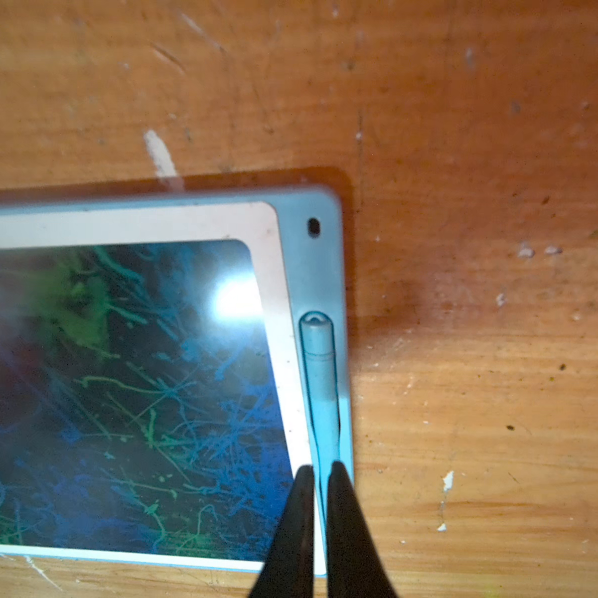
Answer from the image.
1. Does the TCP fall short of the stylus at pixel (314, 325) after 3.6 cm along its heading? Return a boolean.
False
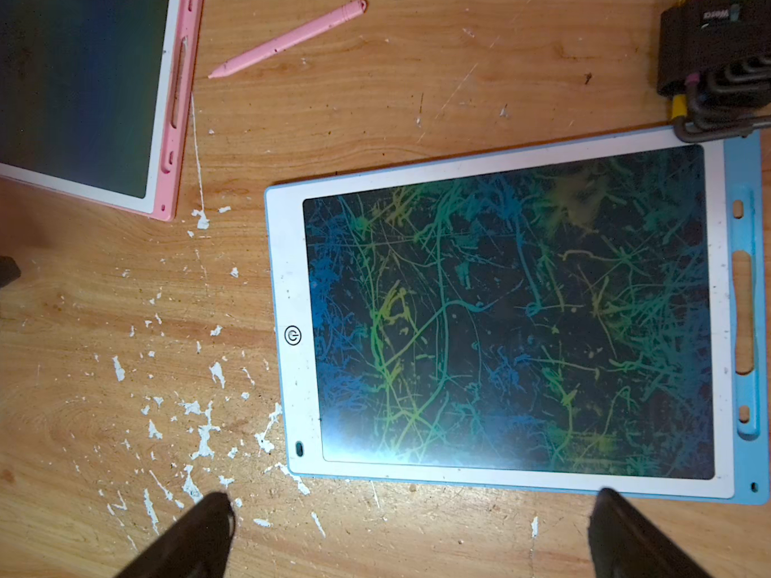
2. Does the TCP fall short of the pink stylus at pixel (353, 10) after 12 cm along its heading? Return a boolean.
True
